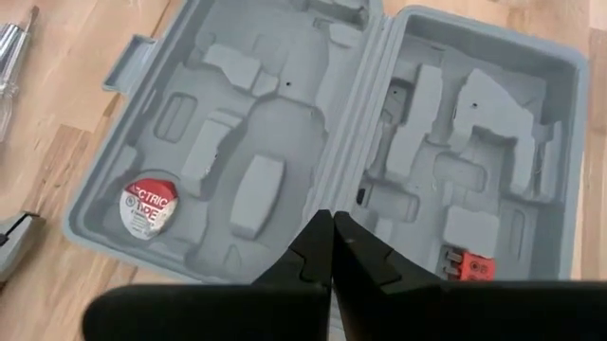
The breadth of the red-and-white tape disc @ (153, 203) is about 0.032 m.
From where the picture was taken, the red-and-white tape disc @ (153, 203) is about 0.175 m away.
